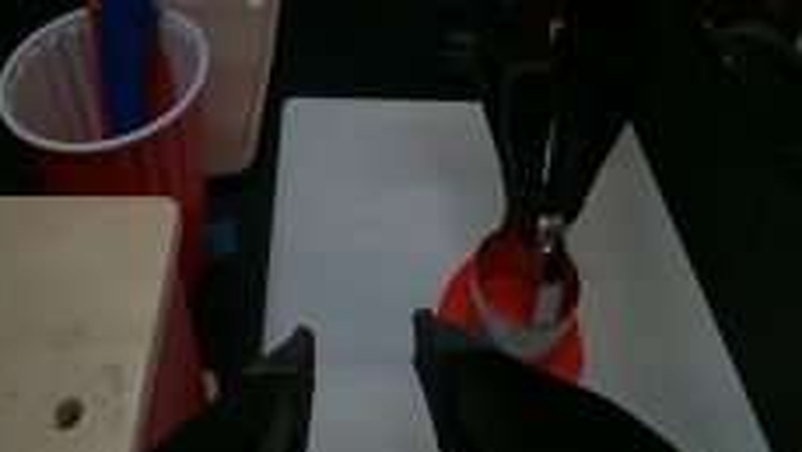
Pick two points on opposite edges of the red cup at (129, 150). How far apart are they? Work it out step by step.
Actual size ~ 7.7 cm
Opposite edges: (29, 150), (204, 150)
Apparent size = 204 - 29 = 175 px
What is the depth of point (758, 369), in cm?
30.2
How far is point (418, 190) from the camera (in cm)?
37.0
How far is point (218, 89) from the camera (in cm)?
42.5
